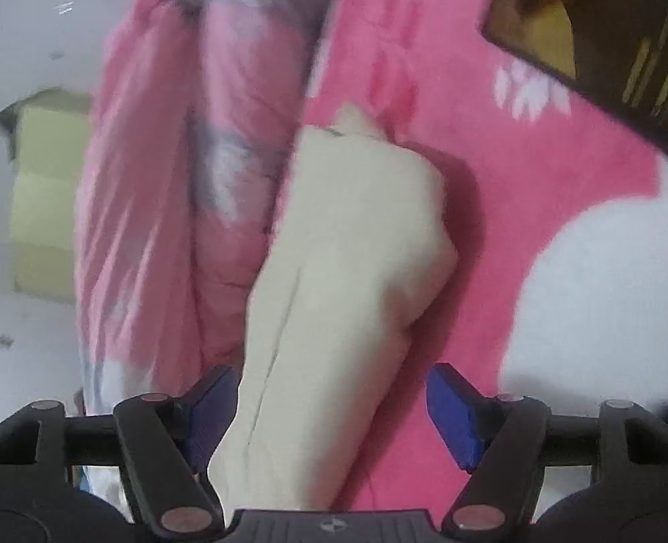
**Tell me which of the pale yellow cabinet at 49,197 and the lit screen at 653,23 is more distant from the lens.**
pale yellow cabinet

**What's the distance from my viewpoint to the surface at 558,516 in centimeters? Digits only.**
5.5

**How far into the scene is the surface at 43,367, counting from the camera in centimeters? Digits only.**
202.4

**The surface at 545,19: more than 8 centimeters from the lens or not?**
Yes.

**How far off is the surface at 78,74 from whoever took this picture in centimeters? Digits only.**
228.3

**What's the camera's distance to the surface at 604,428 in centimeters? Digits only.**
7.8

